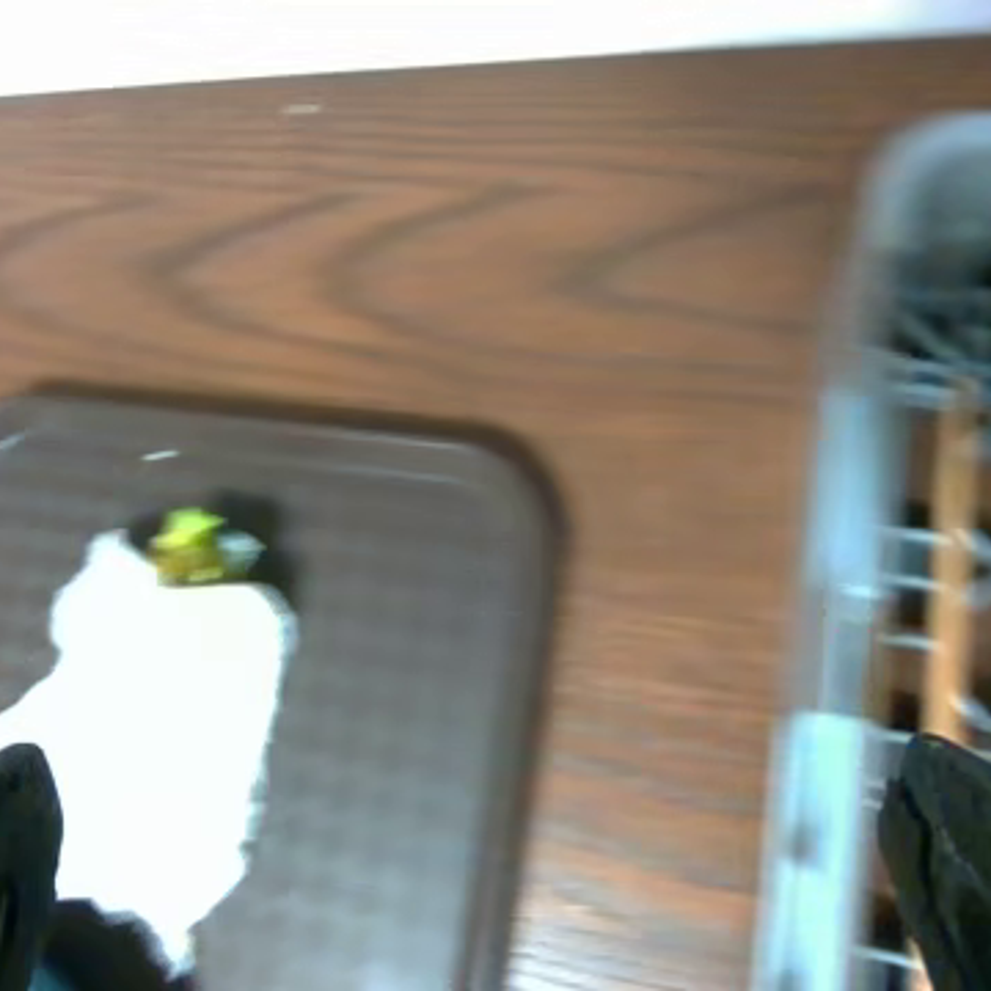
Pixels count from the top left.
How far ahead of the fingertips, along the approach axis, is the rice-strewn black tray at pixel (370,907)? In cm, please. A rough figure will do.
17 cm

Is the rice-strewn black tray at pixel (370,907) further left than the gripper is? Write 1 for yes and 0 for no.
1

